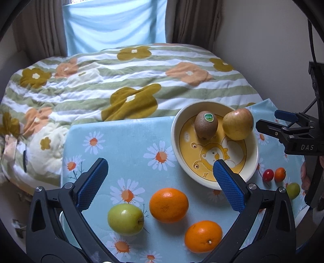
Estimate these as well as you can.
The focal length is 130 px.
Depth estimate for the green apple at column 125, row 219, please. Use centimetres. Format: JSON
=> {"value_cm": 12.2}
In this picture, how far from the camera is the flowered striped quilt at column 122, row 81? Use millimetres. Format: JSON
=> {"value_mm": 646}
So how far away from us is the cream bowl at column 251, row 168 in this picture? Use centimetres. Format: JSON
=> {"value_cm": 18.5}
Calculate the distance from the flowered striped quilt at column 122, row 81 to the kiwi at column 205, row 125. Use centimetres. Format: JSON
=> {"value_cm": 57.2}
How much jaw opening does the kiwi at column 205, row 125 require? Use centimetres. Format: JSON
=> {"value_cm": 4.8}
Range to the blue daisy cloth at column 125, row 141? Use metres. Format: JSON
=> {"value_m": 0.240}
